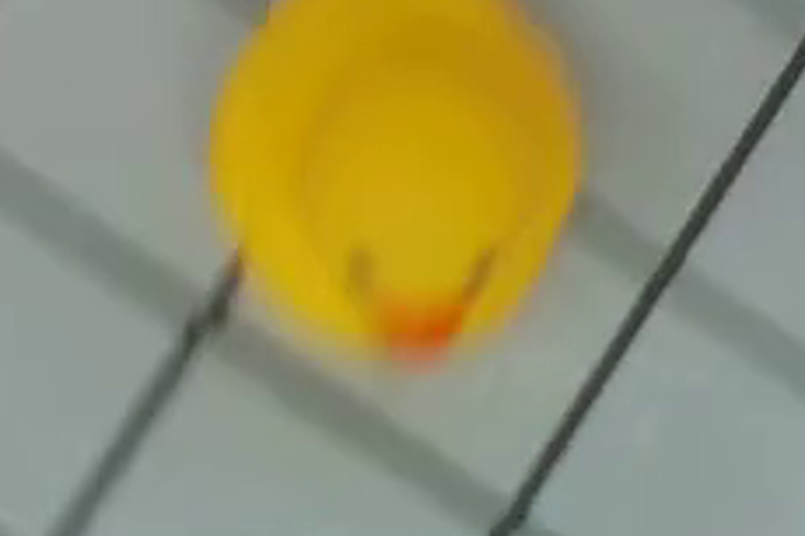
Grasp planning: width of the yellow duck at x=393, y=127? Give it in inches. 2.0
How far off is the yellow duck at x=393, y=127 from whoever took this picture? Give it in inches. 10.0
